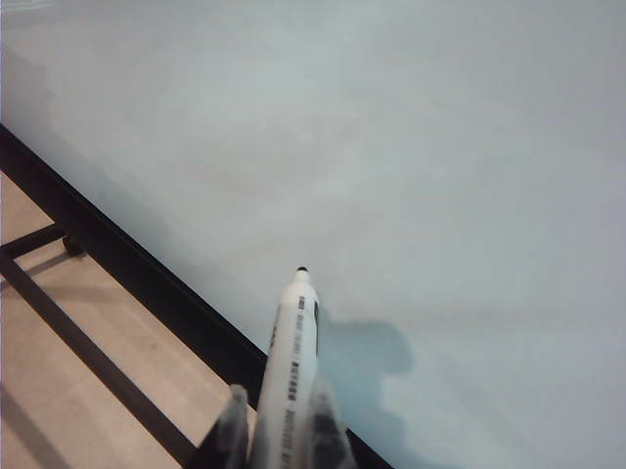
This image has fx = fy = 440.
* **closer: the spot at pixel (18,392) or the black stand bar at pixel (88,352):** the black stand bar at pixel (88,352)
* **direct distance the black stand bar at pixel (88,352)–the spot at pixel (183,189):** 67.1 cm
* **relative depth the spot at pixel (90,247) wrt the spot at pixel (183,189):** 11.6 cm
* **the spot at pixel (246,116) distance from lens:** 25.9 cm
* **the spot at pixel (246,116) → the spot at pixel (90,247) length:** 27.9 cm
* **the spot at pixel (409,406) depth from viewpoint:** 27.0 cm
